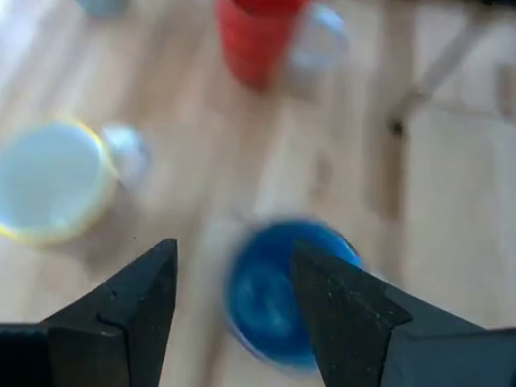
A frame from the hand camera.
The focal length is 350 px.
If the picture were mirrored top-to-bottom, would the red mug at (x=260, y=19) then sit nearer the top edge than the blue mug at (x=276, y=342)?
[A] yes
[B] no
[B] no
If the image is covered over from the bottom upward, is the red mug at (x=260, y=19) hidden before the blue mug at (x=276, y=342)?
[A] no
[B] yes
[A] no
